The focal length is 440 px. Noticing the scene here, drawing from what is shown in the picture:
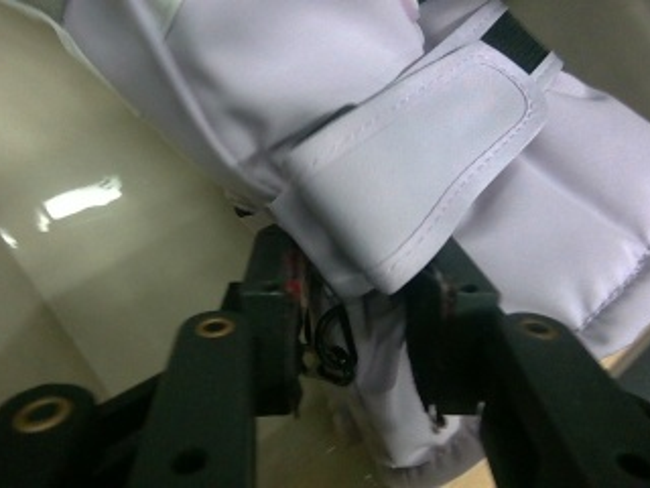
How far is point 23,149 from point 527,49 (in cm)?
14.9

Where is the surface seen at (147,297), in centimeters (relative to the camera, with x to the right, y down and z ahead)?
(-5.8, 1.7, 14.1)

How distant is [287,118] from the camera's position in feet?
0.272

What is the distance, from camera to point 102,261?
0.139 m

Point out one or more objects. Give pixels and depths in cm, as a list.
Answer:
- lilac cuff strap (407, 194): 8.9 cm

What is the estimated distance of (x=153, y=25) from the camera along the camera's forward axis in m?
0.078

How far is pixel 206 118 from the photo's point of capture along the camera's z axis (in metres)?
0.084

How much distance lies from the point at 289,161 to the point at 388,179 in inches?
0.82

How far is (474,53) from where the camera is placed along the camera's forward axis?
10.6 cm

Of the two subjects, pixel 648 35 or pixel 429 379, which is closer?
pixel 429 379

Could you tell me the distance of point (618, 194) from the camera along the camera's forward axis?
0.119 meters

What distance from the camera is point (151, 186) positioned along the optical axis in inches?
5.75

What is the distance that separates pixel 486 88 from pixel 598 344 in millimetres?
65

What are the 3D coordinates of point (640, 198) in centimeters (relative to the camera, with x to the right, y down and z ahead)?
(8.3, -1.2, 11.9)

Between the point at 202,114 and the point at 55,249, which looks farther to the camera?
the point at 55,249

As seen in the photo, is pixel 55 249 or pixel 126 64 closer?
pixel 126 64

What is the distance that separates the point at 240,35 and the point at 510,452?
0.272 ft

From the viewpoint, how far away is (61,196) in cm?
13.8
